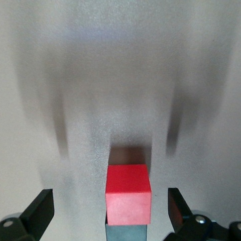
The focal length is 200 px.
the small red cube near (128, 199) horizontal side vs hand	right
